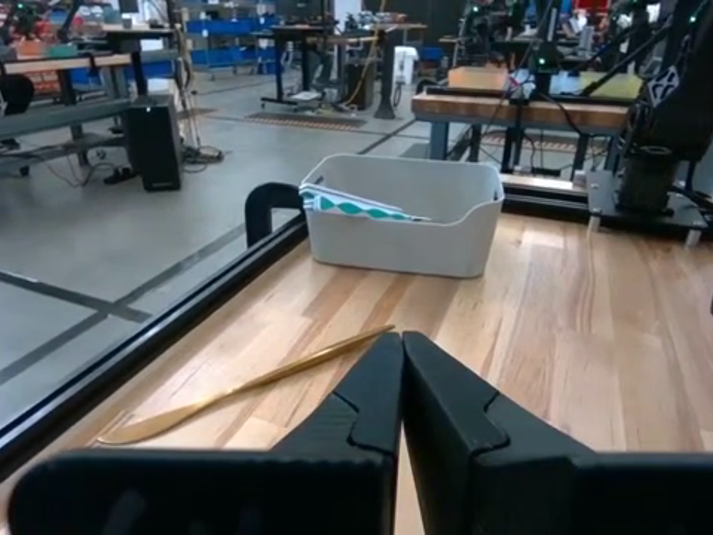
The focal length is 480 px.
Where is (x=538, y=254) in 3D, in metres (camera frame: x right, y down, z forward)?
(0.199, -0.014, 0.524)

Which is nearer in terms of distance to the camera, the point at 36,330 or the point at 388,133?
the point at 36,330

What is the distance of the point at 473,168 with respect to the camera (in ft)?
1.773

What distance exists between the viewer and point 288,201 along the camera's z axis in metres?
0.579

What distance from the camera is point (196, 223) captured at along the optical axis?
2821 mm

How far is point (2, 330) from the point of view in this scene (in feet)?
6.147

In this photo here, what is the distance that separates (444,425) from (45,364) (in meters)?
1.985

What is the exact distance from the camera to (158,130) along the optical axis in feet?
10.641

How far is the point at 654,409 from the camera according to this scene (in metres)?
0.314

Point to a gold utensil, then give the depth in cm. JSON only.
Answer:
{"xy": [247, 390], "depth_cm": 33.0}

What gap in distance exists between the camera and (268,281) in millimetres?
468

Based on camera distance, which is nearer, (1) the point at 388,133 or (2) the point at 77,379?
(2) the point at 77,379

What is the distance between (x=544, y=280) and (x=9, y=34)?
146.99 inches

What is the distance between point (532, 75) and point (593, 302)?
1.485 metres

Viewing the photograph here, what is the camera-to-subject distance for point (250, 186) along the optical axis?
3433mm

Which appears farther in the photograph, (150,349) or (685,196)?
(685,196)

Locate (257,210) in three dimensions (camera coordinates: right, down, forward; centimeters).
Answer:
(-12.2, -7.0, 59.6)

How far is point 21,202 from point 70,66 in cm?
94.2
